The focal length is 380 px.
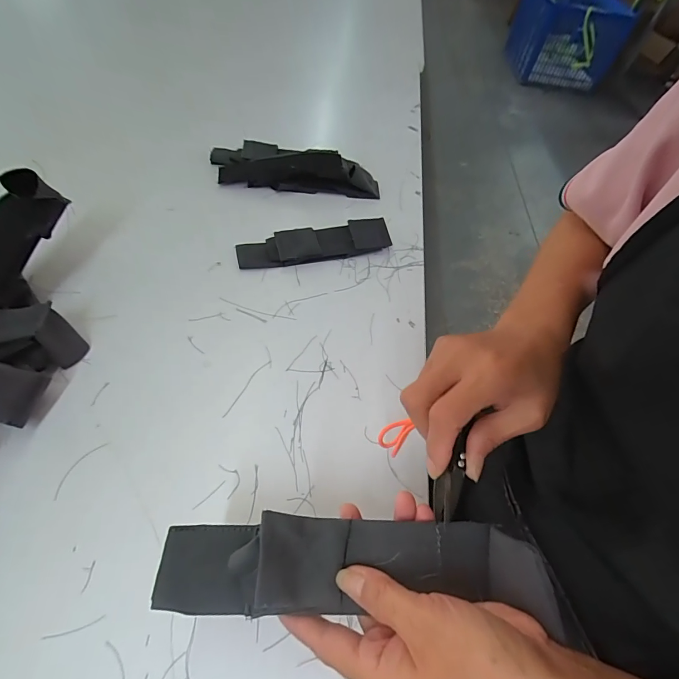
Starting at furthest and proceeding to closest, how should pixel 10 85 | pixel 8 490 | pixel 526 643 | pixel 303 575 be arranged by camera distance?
pixel 10 85 → pixel 8 490 → pixel 303 575 → pixel 526 643

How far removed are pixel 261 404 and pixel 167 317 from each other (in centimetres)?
15.4

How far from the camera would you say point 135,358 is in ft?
1.252

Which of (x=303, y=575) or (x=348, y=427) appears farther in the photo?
(x=348, y=427)

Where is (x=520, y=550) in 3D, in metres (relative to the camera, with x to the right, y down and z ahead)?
(0.091, 0.106, 0.189)

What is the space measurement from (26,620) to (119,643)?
66 mm

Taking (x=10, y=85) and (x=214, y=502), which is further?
(x=10, y=85)

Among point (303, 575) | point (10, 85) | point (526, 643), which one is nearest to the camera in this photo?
point (526, 643)

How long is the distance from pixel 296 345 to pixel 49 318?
240mm

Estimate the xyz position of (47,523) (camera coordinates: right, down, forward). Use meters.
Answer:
(-0.225, 0.142, 0.289)

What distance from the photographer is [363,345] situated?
41.5cm

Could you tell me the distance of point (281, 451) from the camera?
0.337 metres

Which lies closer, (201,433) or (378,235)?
(201,433)

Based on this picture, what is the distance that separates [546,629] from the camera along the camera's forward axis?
0.182m

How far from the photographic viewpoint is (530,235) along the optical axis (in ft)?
5.837

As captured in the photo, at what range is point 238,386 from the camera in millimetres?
373

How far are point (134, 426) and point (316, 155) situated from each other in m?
0.445

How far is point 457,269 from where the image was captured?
1653 mm

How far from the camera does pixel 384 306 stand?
0.452 metres

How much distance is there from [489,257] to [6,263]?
5.652ft

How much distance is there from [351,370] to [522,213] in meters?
1.774

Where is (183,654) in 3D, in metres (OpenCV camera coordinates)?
(-0.104, 0.211, 0.253)

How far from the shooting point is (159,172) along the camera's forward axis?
511 millimetres
